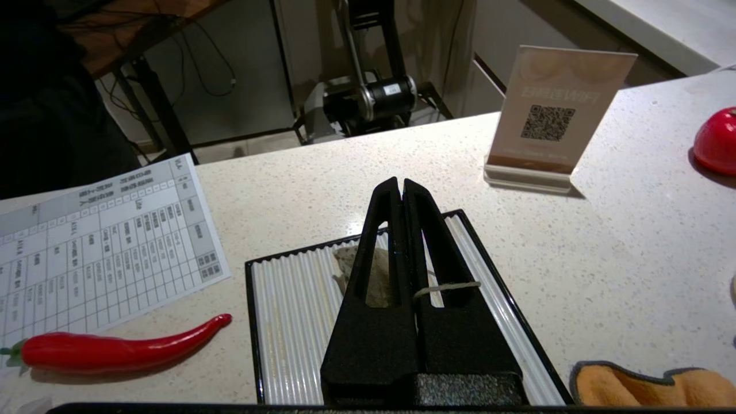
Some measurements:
Depth estimate for point (x=516, y=144), please. [m] Round it. Point (x=516, y=144) sits about 0.42 m away.
Which is at a greater distance from the camera, point (x=544, y=252) or point (x=709, y=46)? Point (x=709, y=46), by depth.
distance point (x=218, y=41) and point (x=709, y=46)
[m] Round it. About 1.62 m, straight-line.
How far does point (x=81, y=341) sit from point (x=708, y=233) (m)? Round it. Close to 0.61 m.
Depth of point (x=81, y=341) from the viewer (m)? Round it. Somewhere near 0.30 m.
Tell me the distance from the viewpoint to point (x=708, y=233). [m] Round it. Depth: 0.40 m.
how far away is point (x=544, y=252) from point (x=516, y=144)
[m] Round it. They're about 0.13 m apart.
How far off is point (x=218, y=41) from whoever took this picture (m)? Round it. 1.58 m, roughly.
